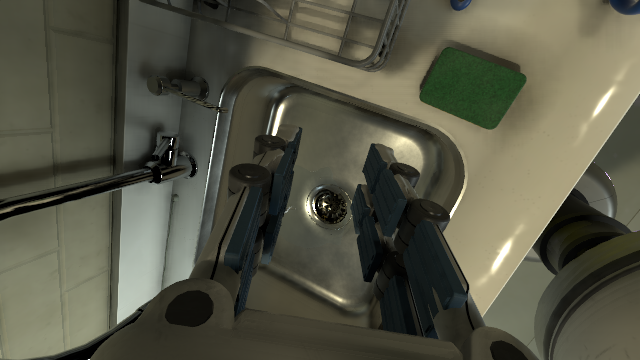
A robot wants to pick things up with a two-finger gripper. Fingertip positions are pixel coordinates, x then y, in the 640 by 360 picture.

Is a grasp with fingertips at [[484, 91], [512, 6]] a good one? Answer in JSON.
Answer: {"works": false, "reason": "finger_hits_object"}

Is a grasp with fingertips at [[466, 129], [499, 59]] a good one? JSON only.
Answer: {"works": true}

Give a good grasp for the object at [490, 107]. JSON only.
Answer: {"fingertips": [[447, 123], [488, 53]]}

